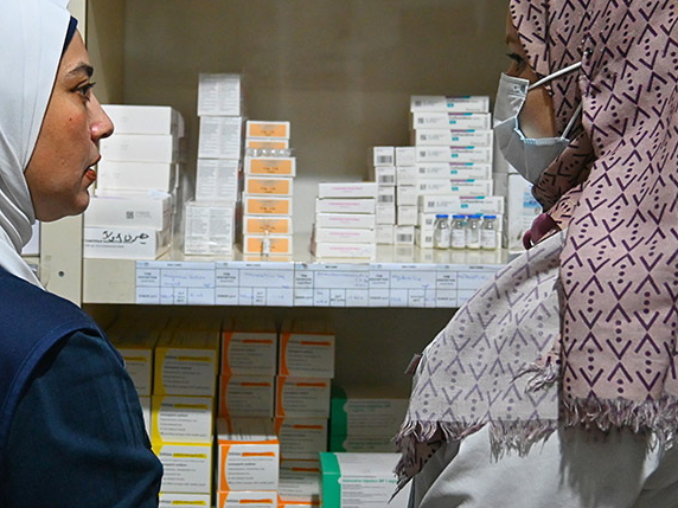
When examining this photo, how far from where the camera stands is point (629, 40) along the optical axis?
94 cm

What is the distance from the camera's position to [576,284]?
87 cm

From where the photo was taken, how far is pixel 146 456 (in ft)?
2.93

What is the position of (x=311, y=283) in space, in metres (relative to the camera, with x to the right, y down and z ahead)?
(-0.05, 0.05, 1.53)

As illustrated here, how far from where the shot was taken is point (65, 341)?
2.74ft

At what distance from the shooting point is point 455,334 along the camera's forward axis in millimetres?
984

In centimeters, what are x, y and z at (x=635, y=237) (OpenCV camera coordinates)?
(30, -2, 86)

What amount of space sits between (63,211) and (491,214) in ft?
2.96

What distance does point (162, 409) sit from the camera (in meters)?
1.70

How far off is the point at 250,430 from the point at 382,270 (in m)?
0.49

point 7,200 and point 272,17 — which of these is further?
point 272,17

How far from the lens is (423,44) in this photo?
6.63ft

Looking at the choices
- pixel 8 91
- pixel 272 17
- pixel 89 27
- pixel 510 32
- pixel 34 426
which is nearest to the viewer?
pixel 34 426

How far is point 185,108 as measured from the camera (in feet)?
6.63

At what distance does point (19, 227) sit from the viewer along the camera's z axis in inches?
40.7

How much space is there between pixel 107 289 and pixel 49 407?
2.39ft

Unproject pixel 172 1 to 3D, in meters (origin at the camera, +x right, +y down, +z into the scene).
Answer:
(-0.41, -0.62, 1.99)

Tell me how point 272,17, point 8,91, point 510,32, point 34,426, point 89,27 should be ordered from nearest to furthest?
1. point 34,426
2. point 8,91
3. point 510,32
4. point 89,27
5. point 272,17

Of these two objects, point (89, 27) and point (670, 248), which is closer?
point (670, 248)

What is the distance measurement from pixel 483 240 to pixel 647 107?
0.79m

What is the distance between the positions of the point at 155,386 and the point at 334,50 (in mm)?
910

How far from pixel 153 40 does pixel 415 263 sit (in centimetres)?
92
